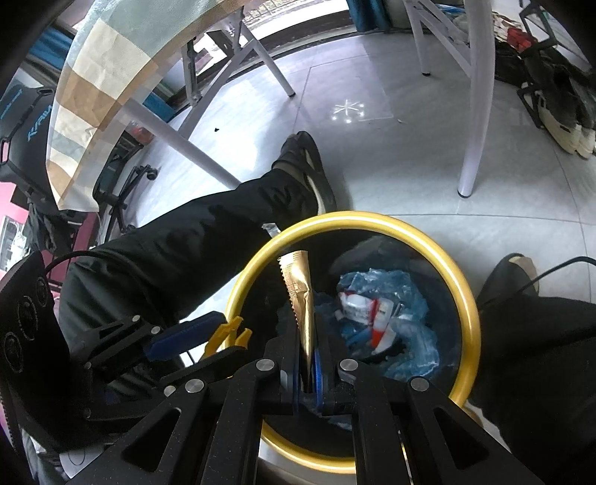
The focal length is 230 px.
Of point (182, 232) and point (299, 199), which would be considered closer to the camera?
point (182, 232)

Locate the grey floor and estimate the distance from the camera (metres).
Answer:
(391, 149), 0.473 metres

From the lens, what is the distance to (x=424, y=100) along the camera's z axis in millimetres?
468

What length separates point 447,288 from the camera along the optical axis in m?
0.155

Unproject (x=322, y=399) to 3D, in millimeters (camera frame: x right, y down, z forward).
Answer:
(6, 46, 66)

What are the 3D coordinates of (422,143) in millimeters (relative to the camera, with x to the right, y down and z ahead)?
(278, -272, 441)

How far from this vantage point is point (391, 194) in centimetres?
44.5

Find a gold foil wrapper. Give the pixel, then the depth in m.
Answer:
(301, 298), 0.102 m

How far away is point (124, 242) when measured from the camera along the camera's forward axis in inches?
9.14

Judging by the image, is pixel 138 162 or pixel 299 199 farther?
pixel 138 162

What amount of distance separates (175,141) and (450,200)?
0.547 metres

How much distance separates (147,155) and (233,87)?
940mm

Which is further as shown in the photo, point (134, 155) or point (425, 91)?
point (134, 155)

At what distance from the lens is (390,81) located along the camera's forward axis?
21.19 inches

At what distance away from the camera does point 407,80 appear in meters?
0.514

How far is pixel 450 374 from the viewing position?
149 mm

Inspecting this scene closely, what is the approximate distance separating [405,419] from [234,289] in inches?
8.07

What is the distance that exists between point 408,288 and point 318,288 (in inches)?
4.81

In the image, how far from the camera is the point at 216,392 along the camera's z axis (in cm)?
6.6

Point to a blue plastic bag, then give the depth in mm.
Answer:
[397,284], 276 mm
